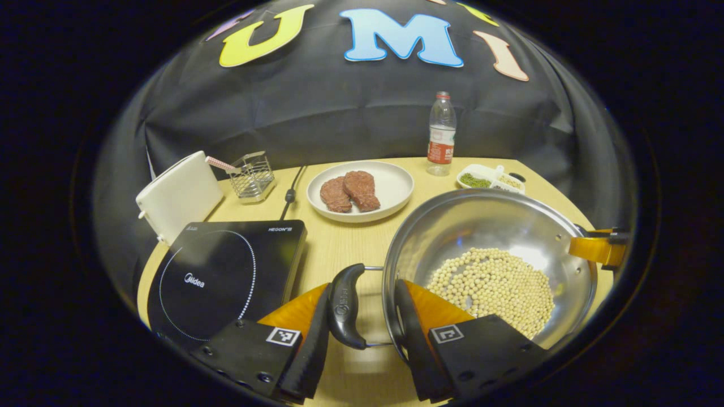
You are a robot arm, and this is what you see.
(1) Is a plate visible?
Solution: Yep.
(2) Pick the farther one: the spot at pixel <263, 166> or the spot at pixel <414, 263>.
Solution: spot at pixel <263, 166>
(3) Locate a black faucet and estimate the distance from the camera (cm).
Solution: No black faucet in this image.
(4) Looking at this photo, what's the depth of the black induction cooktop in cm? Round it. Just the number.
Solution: 16
